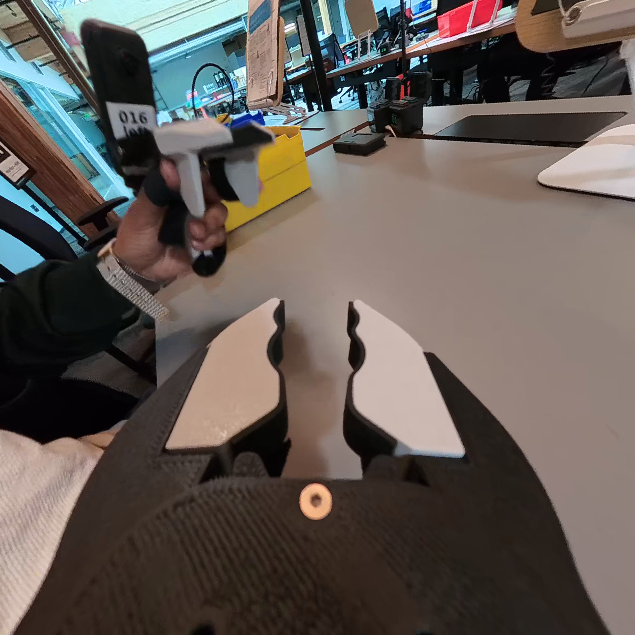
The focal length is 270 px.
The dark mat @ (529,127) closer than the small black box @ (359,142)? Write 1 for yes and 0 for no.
1

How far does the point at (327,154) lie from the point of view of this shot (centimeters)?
Maybe 66 cm.

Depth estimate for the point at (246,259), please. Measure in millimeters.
The depth is 407 mm.

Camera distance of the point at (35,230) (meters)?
Its depth is about 0.88 m.

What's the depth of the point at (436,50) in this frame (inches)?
It's roughly 63 in from the lens.

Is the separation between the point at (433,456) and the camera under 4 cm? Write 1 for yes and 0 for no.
0

